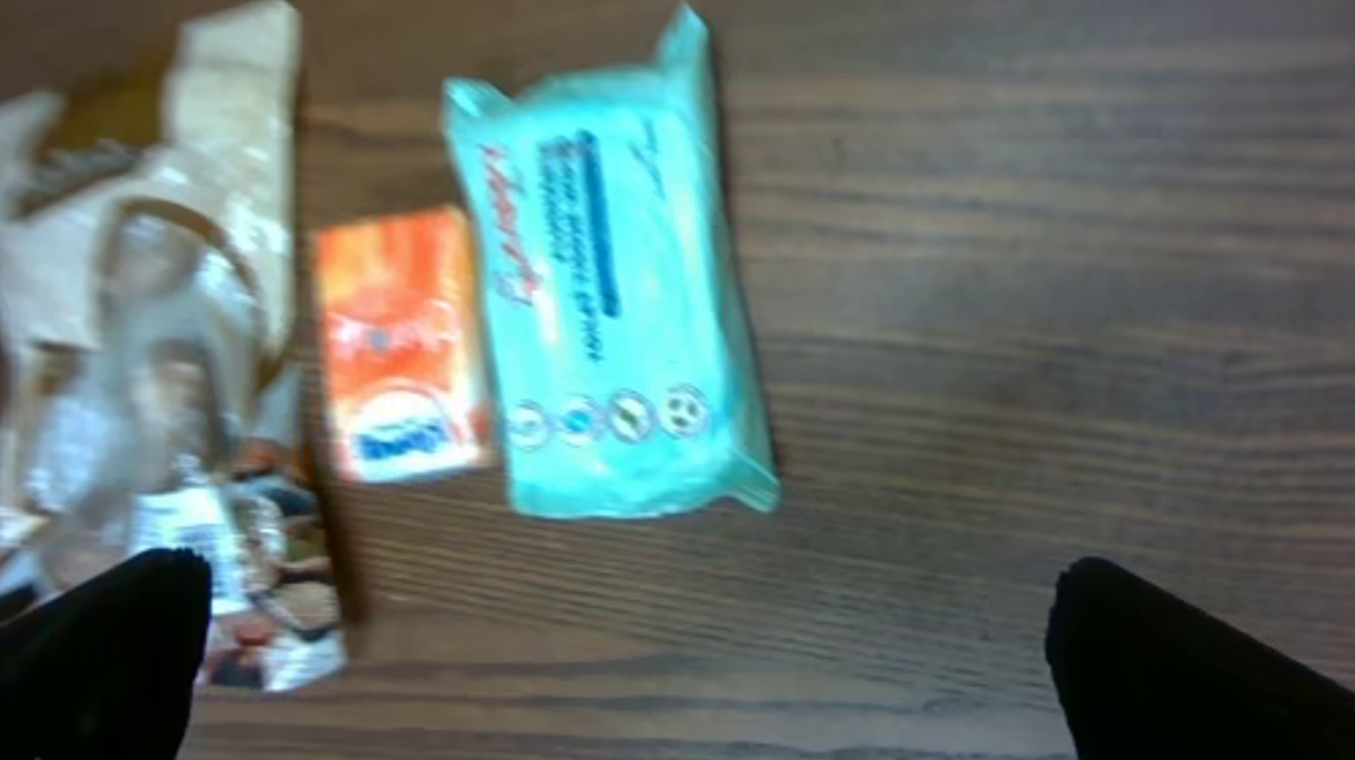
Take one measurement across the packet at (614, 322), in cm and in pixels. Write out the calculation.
Real size ~ 12.2 cm
Opposite edges: (576, 75), (644, 515)
Size in pixels = sqrt((644 - 576)**2 + (515 - 75)**2) = 445 px
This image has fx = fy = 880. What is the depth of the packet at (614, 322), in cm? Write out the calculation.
Distance from the camera = focal length * real size / size in pixels = 880 * 12.2 / 445 = 24.1 cm
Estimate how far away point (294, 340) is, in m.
0.298
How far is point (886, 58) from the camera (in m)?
0.233
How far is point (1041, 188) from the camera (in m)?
0.220
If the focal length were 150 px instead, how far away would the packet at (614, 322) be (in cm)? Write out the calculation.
Distance from the camera = focal length * real size / size in pixels = 150 * 12.2 / 445 = 4.1 cm
